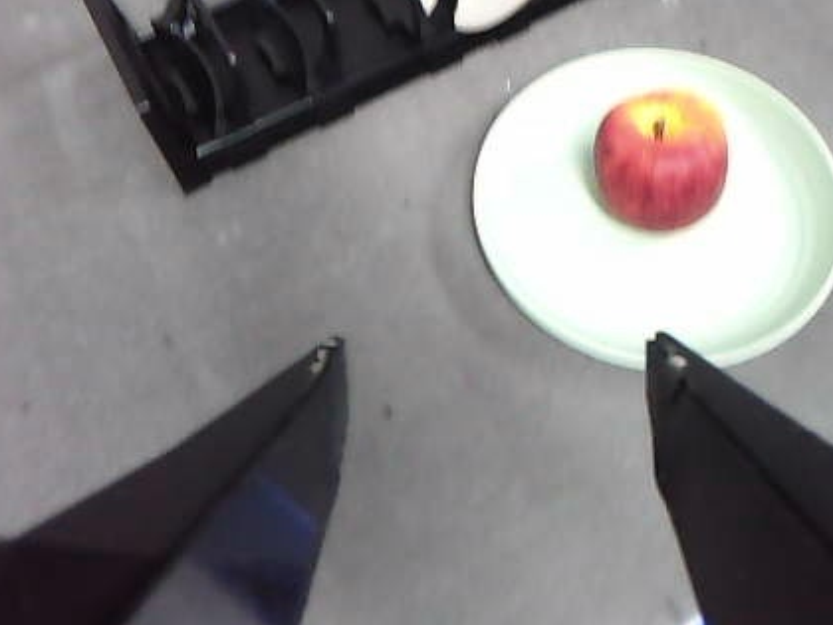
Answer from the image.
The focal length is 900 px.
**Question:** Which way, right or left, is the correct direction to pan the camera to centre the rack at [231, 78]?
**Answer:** left

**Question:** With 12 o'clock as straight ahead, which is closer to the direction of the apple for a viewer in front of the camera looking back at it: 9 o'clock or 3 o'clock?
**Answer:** 9 o'clock

